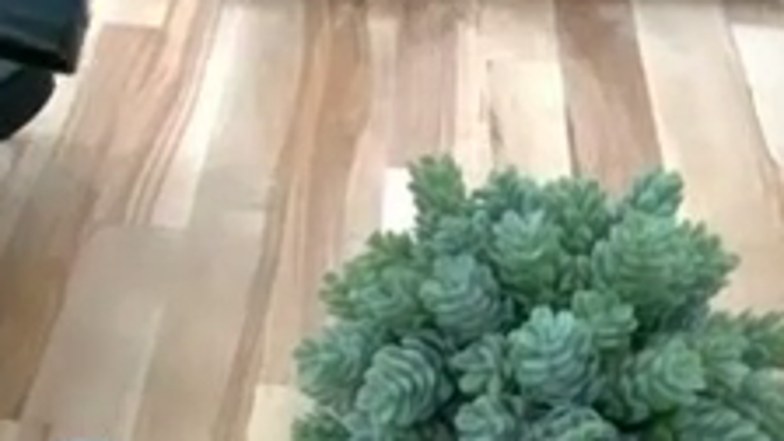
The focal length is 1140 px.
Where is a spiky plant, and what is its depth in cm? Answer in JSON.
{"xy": [526, 337], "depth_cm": 28.5}
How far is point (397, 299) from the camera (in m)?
0.317
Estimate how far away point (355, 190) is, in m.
0.545
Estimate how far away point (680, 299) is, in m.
0.304
